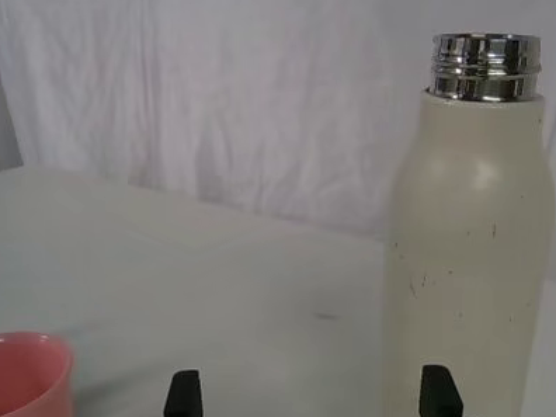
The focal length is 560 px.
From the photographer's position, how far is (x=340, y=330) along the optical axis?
1.433 feet

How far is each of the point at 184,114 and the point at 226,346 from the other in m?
0.432

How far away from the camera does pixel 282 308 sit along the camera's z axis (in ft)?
1.550

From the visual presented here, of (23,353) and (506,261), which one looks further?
(23,353)

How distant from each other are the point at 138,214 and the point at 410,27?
1.281 ft

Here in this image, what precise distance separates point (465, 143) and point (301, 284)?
1.081 ft

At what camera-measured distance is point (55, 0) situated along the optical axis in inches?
33.26

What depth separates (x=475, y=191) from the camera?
0.198 metres

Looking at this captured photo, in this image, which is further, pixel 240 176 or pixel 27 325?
pixel 240 176

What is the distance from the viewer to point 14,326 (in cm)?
44.7

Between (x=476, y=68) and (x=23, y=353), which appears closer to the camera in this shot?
(x=476, y=68)

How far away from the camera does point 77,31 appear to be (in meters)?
0.837

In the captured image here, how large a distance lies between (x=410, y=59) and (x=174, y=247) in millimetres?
320

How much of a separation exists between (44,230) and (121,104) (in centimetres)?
26.0

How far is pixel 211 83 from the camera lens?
72.8 cm

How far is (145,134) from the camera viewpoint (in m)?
0.820

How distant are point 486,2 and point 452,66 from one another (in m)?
0.375

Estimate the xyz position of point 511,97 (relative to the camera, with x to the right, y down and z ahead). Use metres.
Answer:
(0.085, -0.040, 0.198)

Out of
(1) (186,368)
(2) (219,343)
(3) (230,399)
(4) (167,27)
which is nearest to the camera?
(3) (230,399)

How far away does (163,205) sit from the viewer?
2.386 feet

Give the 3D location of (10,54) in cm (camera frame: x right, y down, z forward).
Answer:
(-45.3, -26.2, 93.9)

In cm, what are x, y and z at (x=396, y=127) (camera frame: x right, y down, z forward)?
(13.0, -9.0, 60.5)

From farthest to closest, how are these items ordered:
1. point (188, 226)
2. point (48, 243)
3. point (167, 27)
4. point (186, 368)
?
point (167, 27) → point (188, 226) → point (48, 243) → point (186, 368)
